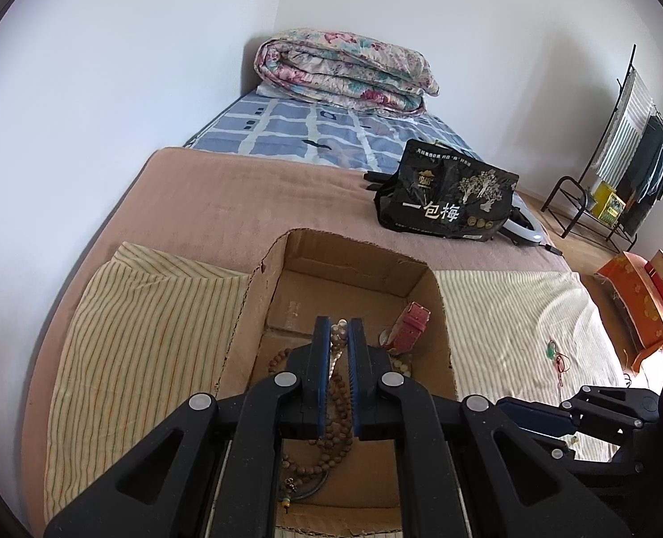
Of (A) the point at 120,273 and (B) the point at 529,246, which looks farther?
(B) the point at 529,246

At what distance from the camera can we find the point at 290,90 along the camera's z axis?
0.883 m

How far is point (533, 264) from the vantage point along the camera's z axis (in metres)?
0.465

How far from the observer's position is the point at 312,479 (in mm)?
171

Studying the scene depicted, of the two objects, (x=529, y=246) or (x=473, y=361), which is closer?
(x=473, y=361)

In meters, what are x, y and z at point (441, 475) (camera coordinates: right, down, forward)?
(0.023, 0.045, 0.043)

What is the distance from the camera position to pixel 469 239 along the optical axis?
1.537 feet

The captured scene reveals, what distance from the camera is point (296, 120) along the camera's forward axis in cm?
74.9

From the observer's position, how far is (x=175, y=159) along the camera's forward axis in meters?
0.419

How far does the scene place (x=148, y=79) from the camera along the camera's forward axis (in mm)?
307

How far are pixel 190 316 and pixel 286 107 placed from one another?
84.8 cm

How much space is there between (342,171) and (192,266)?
0.350 metres

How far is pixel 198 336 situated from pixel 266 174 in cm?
32.2

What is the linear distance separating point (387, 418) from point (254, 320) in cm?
18.4

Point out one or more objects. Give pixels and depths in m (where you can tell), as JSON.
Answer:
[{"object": "open cardboard box", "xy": [358, 260], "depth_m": 0.300}, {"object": "pearl necklace", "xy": [338, 336]}, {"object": "clothes rack", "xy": [626, 153]}, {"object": "red-strapped watch", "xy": [409, 327], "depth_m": 0.232}, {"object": "red cord", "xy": [559, 358]}]

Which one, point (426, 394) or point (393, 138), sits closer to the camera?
point (426, 394)

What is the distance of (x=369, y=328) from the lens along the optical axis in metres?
0.286

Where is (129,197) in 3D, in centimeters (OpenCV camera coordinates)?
(-32.2, -10.8, 33.9)
